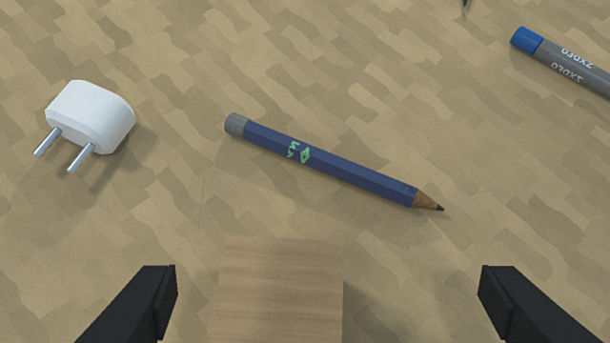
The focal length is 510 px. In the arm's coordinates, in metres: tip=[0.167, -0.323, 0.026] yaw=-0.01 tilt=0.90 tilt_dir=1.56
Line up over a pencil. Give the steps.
Pencil: pixel (329, 163)
Spot straight below the gripper: (322, 306)
Error right in the image ≈ 0.006 m
Error up in the image ≈ 0.074 m
Image right, in the arm's axes = (cos(yaw), sin(yaw)) = (cos(-0.01), sin(-0.01)) = (1.000, -0.010)
Image up, in the arm's axes = (-sin(yaw), cos(yaw)) = (0.010, 1.000)
Move = error right × image right + error up × image up = 0.006 × (1.000, -0.010) + 0.074 × (0.010, 1.000) = (0.007, 0.074) m
New position = tip + move = (0.167, -0.323) + (0.007, 0.074) = (0.174, -0.249) m
Length of the move = √(0.007² + 0.074²) = 0.074 m
Lined up already (within 0.02 m)? 0.074 ≥ 0.02, so no
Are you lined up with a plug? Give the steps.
Plug: pixel (87, 121)
Spot straight below the gripper: (322, 306)
Error right in the image ≈ -0.103 m
Error up in the image ≈ 0.086 m
Image right, in the arm's axes = (cos(yaw), sin(yaw)) = (cos(-0.01), sin(-0.01)) = (1.000, -0.010)
Image up, in the arm's axes = (-sin(yaw), cos(yaw)) = (0.010, 1.000)
Move = error right × image right + error up × image up = -0.103 × (1.000, -0.010) + 0.086 × (0.010, 1.000) = (-0.102, 0.087) m
New position = tip + move = (0.167, -0.323) + (-0.102, 0.087) = (0.065, -0.236) m
Length of the move = √((-0.102)² + 0.087²) = 0.134 m
Lined up (within 0.02 m)? 0.134 ≥ 0.02, so no
